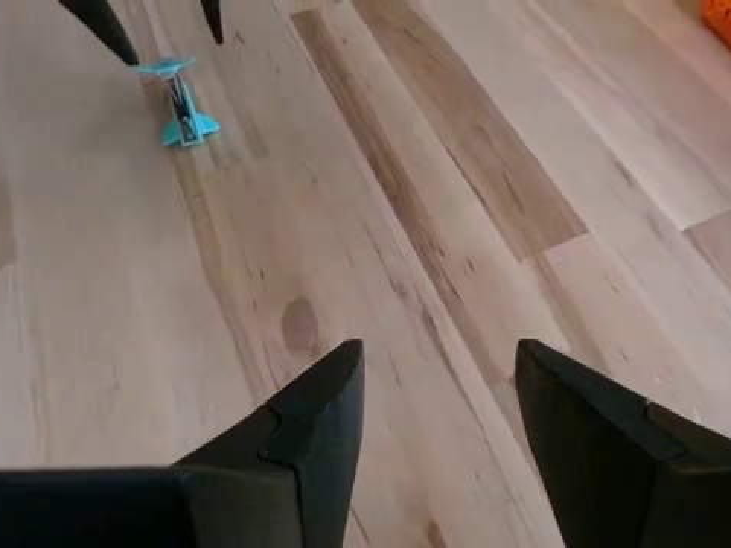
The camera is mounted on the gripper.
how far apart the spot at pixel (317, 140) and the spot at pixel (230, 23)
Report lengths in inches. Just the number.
4.9
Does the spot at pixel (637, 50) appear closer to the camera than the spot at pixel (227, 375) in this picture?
No
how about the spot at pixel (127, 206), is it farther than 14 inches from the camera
No
